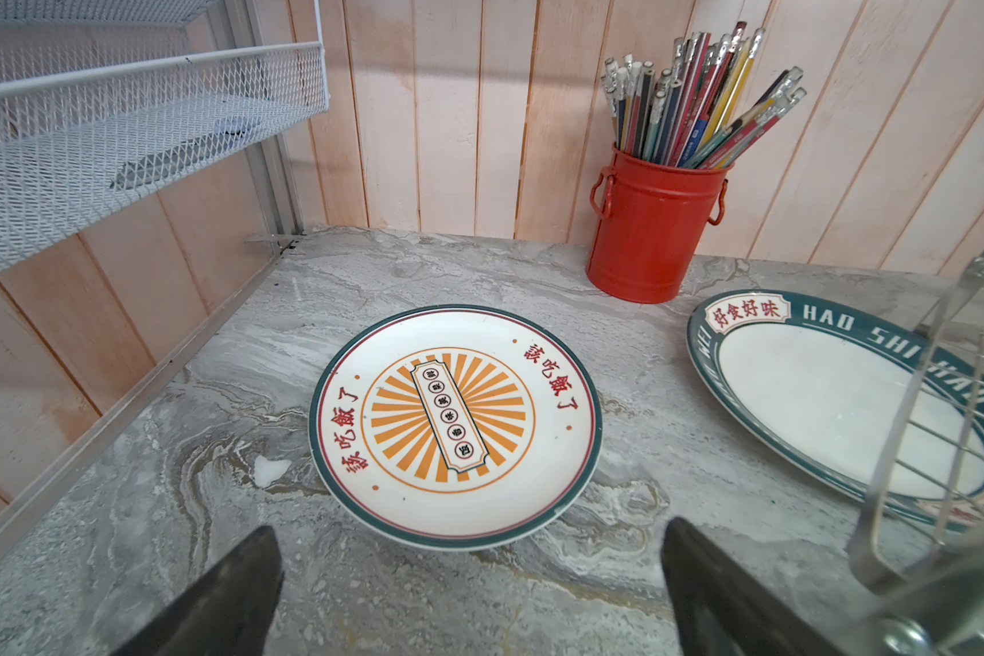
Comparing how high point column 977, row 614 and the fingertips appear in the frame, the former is lower.
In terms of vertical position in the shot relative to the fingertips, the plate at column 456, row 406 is further up.
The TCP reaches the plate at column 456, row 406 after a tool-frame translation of 0.7 cm to the left, 7.6 cm down and 14.7 cm forward.
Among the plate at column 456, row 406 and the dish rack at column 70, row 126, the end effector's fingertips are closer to the plate.
